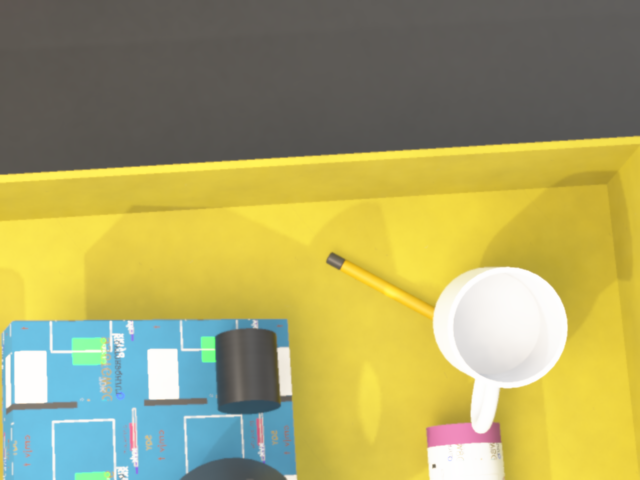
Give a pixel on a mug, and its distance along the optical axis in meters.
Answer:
(499,332), 0.983 meters

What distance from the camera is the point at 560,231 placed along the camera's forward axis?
1.04 m

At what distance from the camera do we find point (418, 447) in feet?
3.31

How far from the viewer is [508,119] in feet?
3.49

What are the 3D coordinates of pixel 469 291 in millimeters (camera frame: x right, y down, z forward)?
(111, 38, 982)

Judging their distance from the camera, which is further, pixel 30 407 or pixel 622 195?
pixel 622 195

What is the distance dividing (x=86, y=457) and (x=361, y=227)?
28.6 cm

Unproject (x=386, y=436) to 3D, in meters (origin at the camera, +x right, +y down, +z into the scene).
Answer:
(0.051, 0.150, 1.010)

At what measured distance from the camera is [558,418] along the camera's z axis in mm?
1012

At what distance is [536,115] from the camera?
1065 millimetres

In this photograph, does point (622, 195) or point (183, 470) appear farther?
point (622, 195)

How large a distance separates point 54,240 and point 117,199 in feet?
0.25

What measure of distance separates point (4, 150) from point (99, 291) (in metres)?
0.14

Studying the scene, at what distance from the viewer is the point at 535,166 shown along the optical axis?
3.217 ft

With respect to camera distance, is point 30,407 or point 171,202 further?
point 171,202

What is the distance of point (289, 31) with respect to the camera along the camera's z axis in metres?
1.08

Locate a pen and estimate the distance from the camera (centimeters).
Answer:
(381, 285), 102.3 centimeters

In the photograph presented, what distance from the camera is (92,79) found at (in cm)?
107.2

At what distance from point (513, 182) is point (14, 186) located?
1.239 feet
